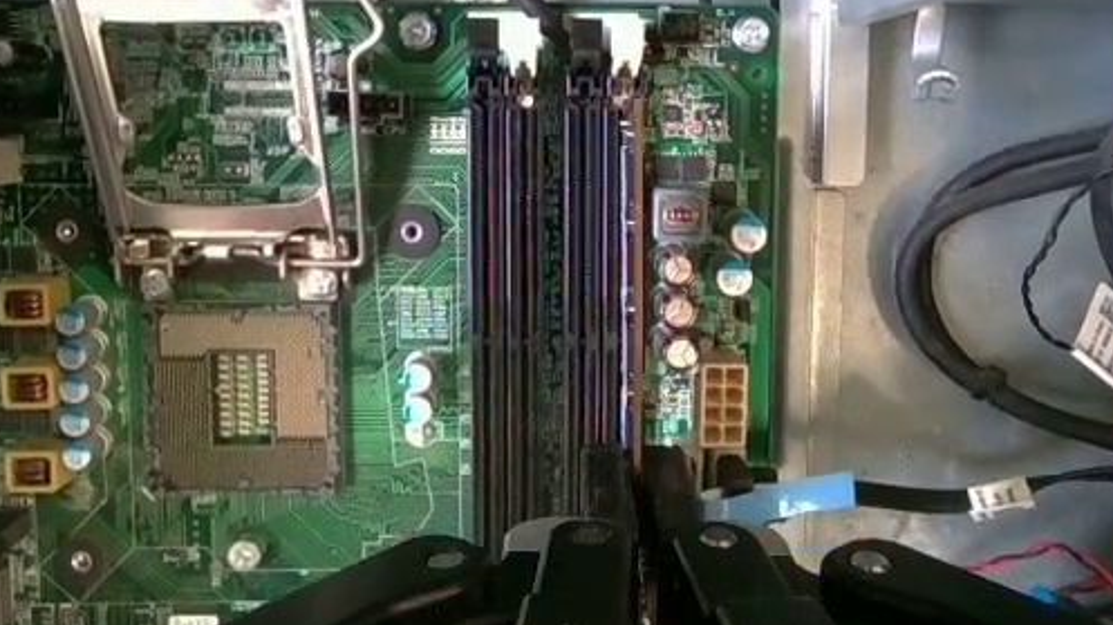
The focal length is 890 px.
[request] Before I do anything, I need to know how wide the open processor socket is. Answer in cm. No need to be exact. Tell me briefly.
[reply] Edge to edge, the open processor socket spans 4 cm.
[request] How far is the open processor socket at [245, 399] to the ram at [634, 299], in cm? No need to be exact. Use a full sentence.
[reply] A straight line from the open processor socket to the ram would be 9 cm long.
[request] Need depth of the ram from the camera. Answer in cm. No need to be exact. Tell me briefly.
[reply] Measured from the camera, the ram is 19 cm away.
